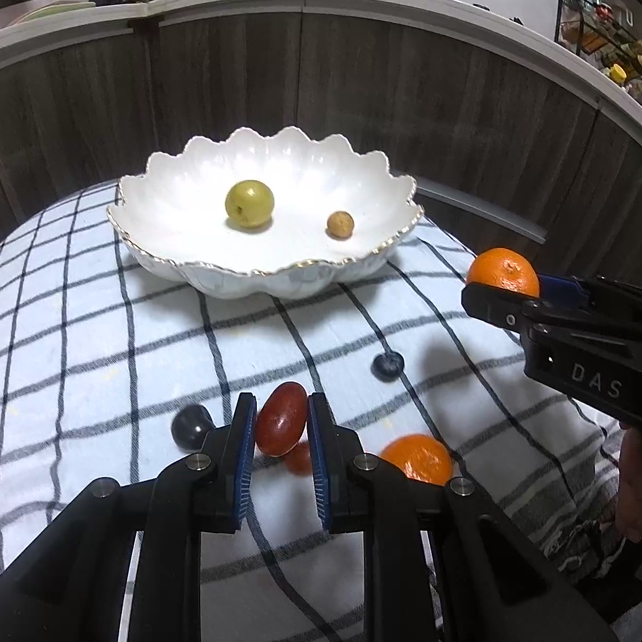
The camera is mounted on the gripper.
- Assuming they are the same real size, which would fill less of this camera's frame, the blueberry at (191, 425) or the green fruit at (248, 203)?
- the green fruit
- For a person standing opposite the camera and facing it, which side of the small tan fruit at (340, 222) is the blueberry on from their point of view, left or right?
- right
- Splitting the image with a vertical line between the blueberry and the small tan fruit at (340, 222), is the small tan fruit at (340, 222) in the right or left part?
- right
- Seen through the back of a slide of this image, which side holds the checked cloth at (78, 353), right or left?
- right
